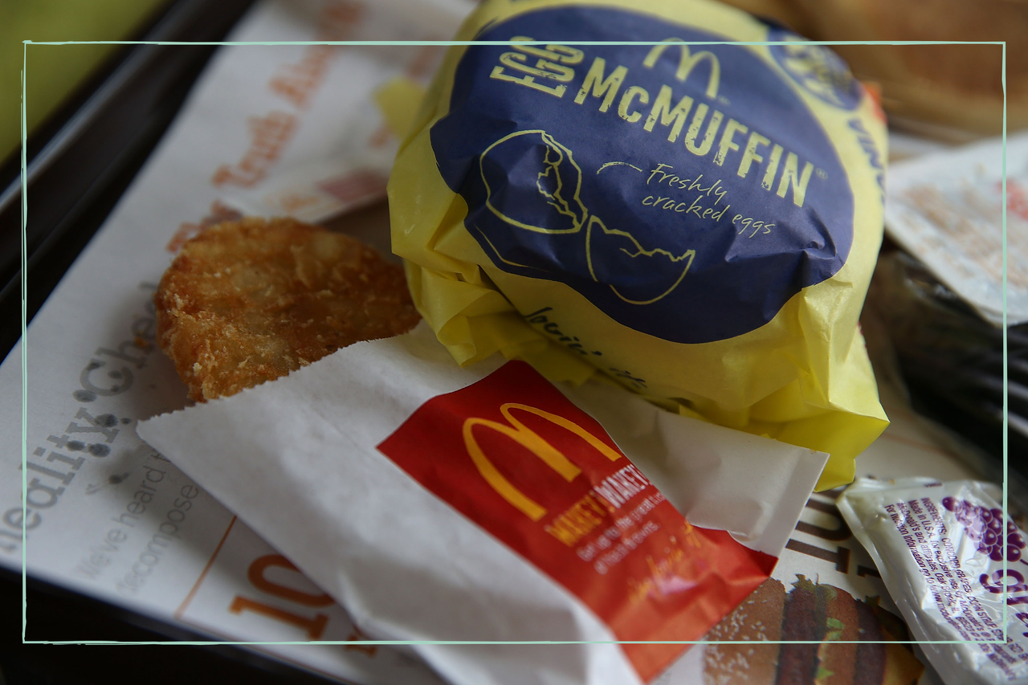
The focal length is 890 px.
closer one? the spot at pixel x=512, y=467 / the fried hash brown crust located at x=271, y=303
the spot at pixel x=512, y=467

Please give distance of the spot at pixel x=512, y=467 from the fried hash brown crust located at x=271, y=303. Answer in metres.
0.077 m

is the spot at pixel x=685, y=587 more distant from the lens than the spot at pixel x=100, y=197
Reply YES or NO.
NO

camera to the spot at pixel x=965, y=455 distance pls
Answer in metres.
0.247 m

